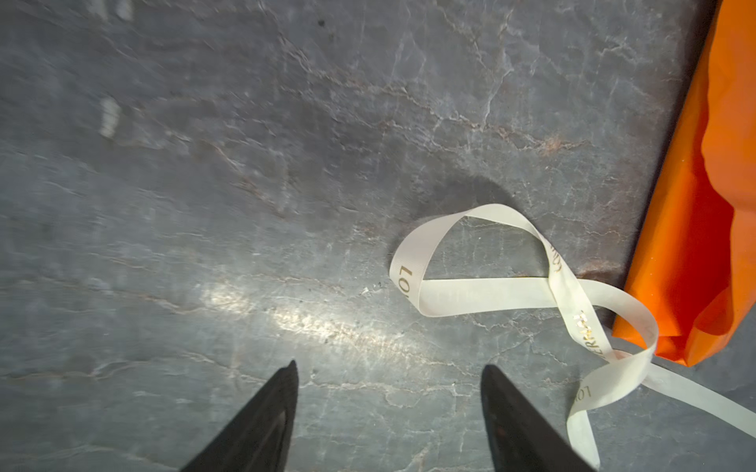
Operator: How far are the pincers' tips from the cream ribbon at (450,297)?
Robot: 5 in.
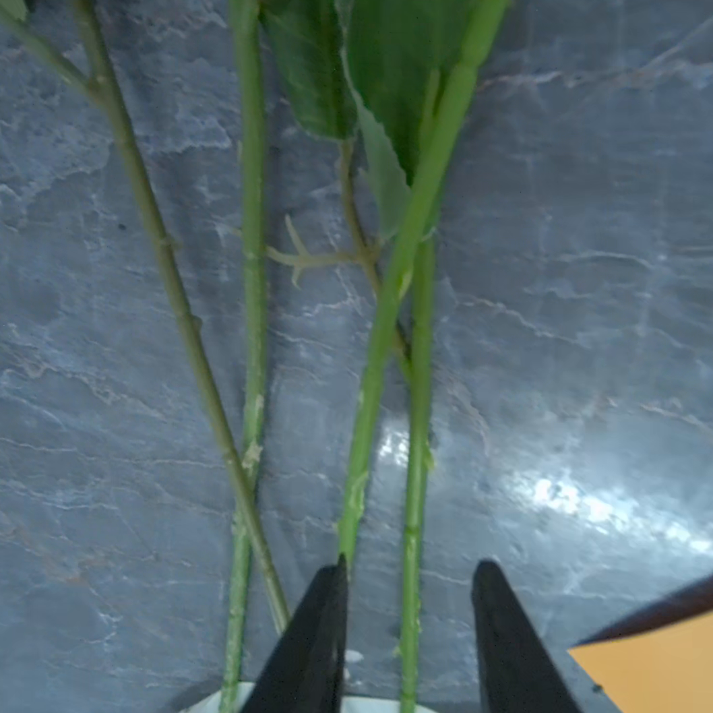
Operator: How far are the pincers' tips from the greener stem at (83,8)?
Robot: 5 in.
